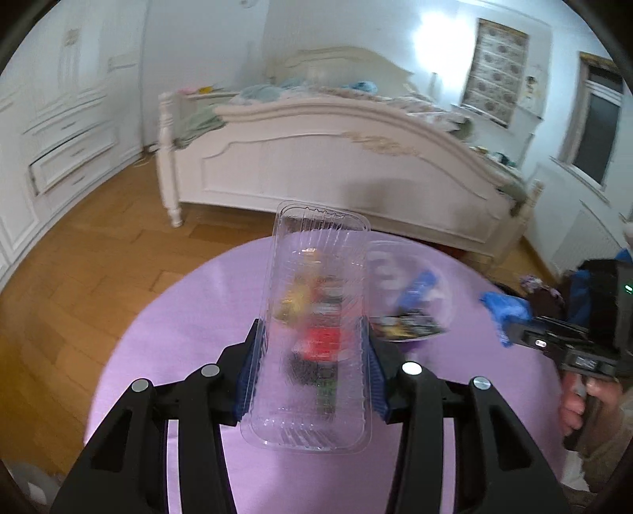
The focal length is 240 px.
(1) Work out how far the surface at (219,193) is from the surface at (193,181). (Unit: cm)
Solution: 14.3 cm
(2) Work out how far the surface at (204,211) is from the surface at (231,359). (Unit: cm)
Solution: 138.6 cm
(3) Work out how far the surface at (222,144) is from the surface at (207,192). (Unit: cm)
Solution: 26.8 cm
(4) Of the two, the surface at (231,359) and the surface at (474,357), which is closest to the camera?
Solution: The surface at (231,359)
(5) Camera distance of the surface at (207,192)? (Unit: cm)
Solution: 105.9 cm
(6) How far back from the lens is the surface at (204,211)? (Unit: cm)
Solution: 129.7 cm
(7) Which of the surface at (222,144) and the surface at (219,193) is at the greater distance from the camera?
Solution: The surface at (219,193)
